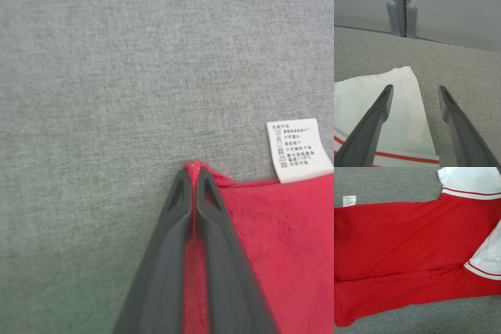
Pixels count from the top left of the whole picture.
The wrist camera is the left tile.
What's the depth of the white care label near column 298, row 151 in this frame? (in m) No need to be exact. 0.10 meters
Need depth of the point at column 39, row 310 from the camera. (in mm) 95 millimeters
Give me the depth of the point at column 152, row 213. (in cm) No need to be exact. 10 centimeters
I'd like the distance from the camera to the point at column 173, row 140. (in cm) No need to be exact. 10 centimeters
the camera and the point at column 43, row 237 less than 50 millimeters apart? no
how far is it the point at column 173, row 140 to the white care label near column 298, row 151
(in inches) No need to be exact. 2 inches
